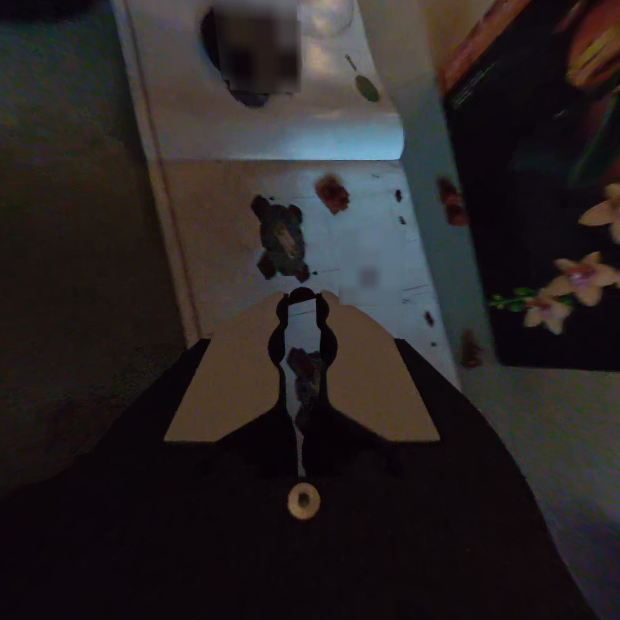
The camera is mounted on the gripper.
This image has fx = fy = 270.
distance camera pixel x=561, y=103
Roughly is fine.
approx. 17 cm
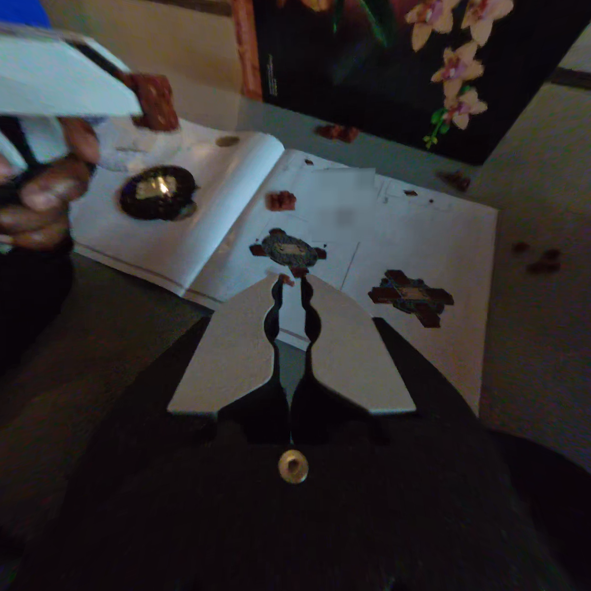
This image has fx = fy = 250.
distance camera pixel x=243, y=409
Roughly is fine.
approx. 7 cm
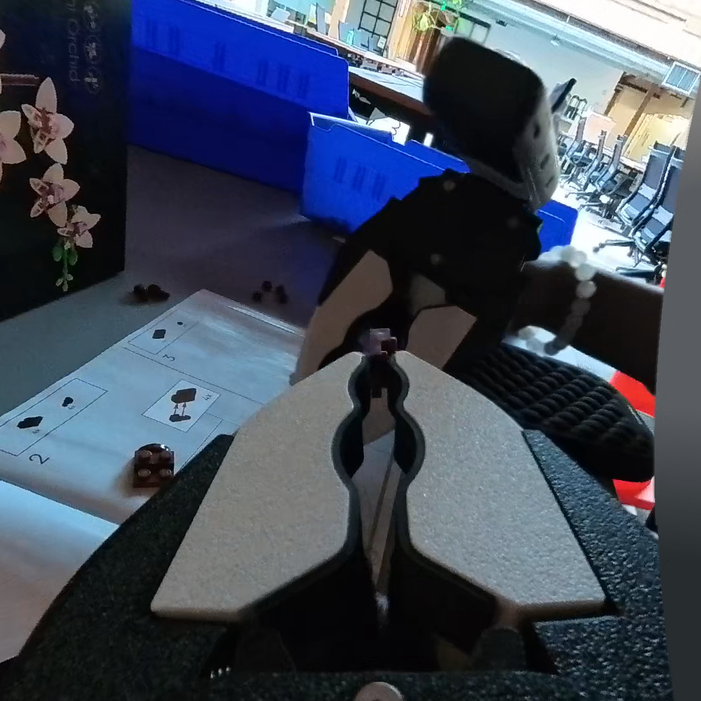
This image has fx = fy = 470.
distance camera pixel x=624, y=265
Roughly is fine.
approx. 384 cm
